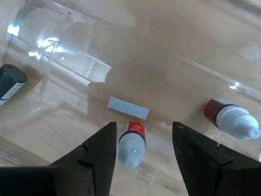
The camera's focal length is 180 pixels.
The distance separating the red-brown bottle at <230, 116> and the white cap at <131, 143> is roughly 59 mm.
Seen from the camera, the red-brown bottle at <230, 116> lies at a depth of 101 mm.
As the crow flies, the red-banded bottle at <132, 131> to the point at <39, 137> is 93 mm.
Comparing the white cap at <131, 143> with the point at <3, 39>, the object at greater depth is the point at <3, 39>.
Measured from the camera, the red-banded bottle at <132, 131> is 119 mm away.
The additional distance from the camera to the point at <134, 65>, beyond the point at <180, 150>, is 48 mm.
